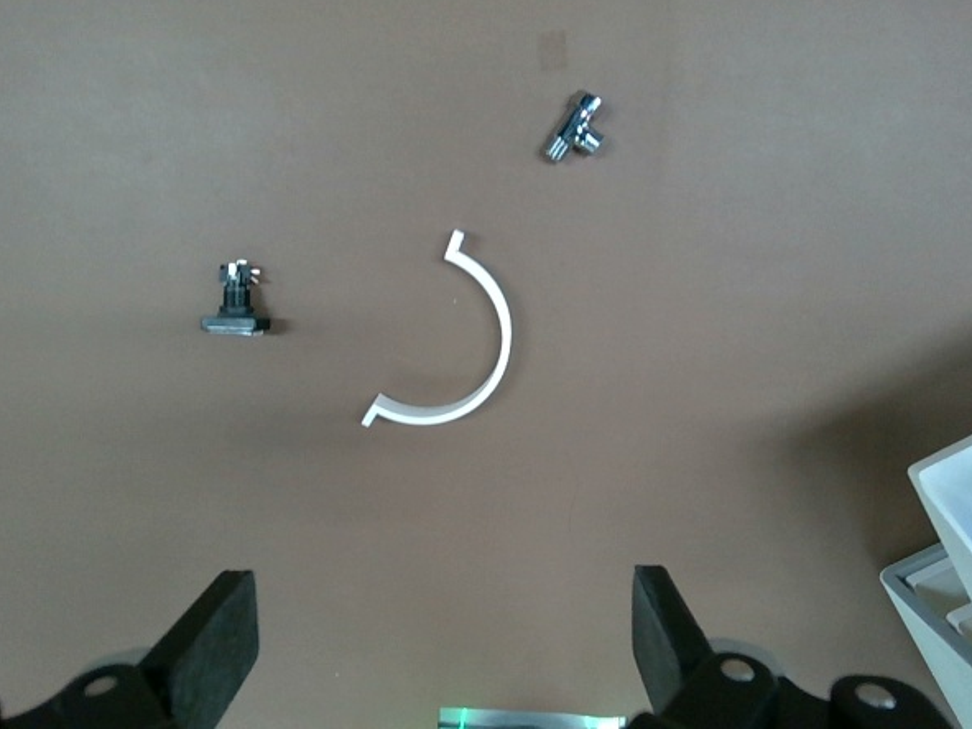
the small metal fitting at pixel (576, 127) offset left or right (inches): right by 3.2
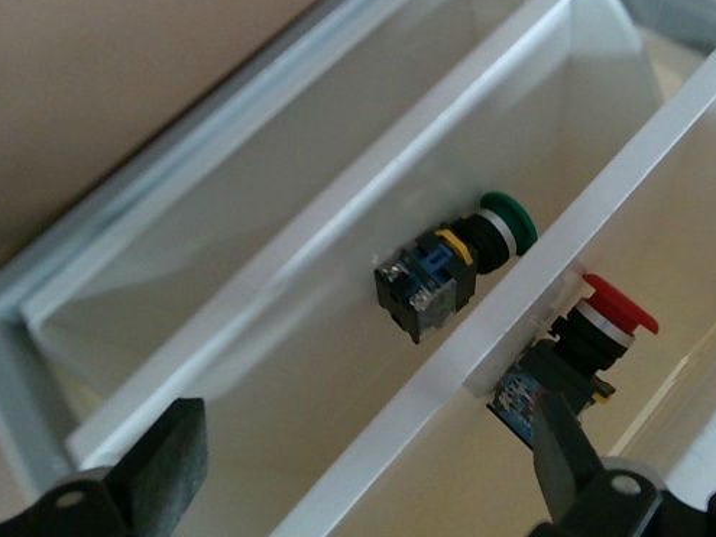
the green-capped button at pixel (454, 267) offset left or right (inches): right by 1.2
